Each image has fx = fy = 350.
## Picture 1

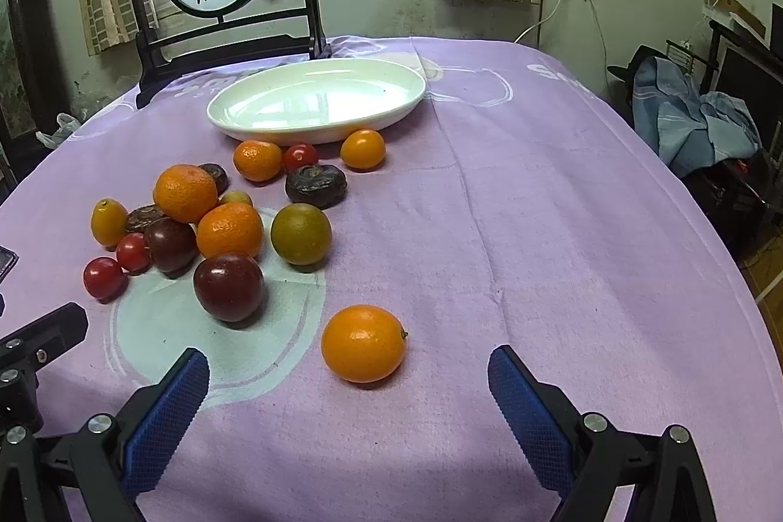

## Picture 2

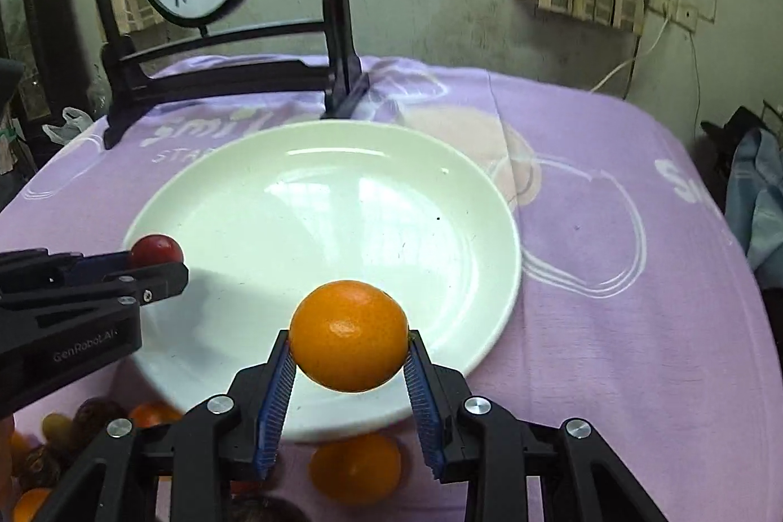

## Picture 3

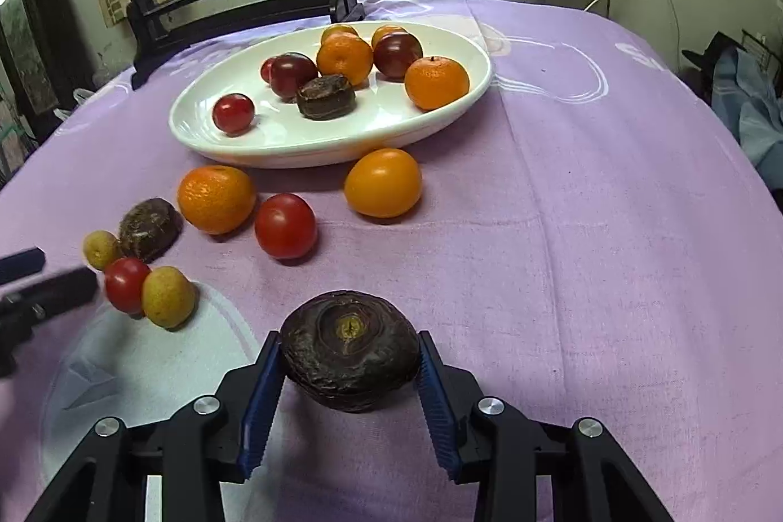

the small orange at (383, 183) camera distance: 16.0 cm
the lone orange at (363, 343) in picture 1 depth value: 14.7 cm
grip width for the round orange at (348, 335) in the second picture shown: 3.7 cm
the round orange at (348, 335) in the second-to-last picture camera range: 9.8 cm
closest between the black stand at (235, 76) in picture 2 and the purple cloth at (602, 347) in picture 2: the purple cloth
